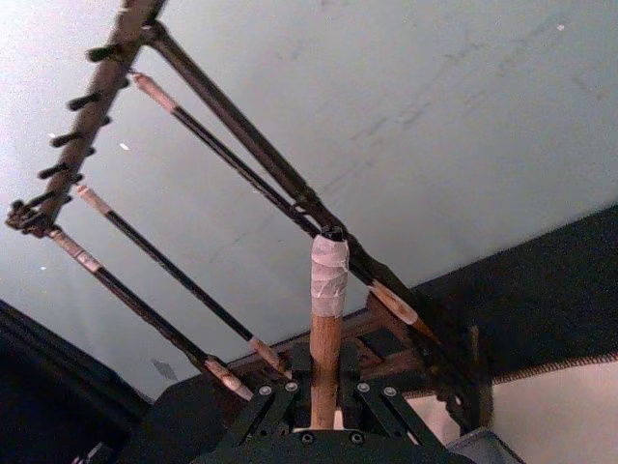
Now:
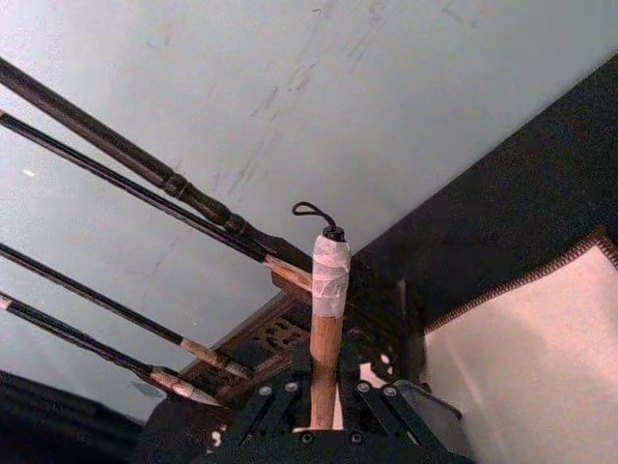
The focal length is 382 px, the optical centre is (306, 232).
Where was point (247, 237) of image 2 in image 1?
[357, 258]
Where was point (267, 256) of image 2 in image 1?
[375, 281]
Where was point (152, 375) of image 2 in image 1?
[206, 363]
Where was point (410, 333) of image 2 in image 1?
[481, 380]
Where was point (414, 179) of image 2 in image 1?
[494, 228]
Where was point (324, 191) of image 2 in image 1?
[401, 222]
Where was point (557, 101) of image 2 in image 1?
out of view
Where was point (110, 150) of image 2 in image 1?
[259, 155]
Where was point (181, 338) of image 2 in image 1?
[250, 335]
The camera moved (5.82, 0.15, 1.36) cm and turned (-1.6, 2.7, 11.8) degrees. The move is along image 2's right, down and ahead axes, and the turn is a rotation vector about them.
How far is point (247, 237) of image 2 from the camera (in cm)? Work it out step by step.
Match in image 1: (357, 258)
Lens distortion: small
Without the rotation = (357, 258) rotated by (1.6, -2.7, -11.8) degrees = (342, 238)
Disparity in x = 342 − 247 = 95 px
Pixels from centre = 342 − 306 = 36 px
Depth = (focal length × move right − pixels from centre × move ahead) / disparity = (382 × 5.82 − 36 × 1.36) / 95 = (2223.24 − 48.96) / 95 = 2174.28 / 95 = 22.9 cm
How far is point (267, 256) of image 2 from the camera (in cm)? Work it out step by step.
Match in image 1: (375, 281)
Lens distortion: small
Without the rotation = (375, 281) rotated by (1.6, -2.7, -11.8) degrees = (364, 257)
Disparity in x = 364 − 267 = 97 px
Pixels from centre = 364 − 306 = 58 px
Depth = (focal length × move right − pixels from centre × move ahead) / disparity = (382 × 5.82 − 58 × 1.36) / 97 = (2223.24 − 78.88) / 97 = 2144.36 / 97 = 22.1 cm
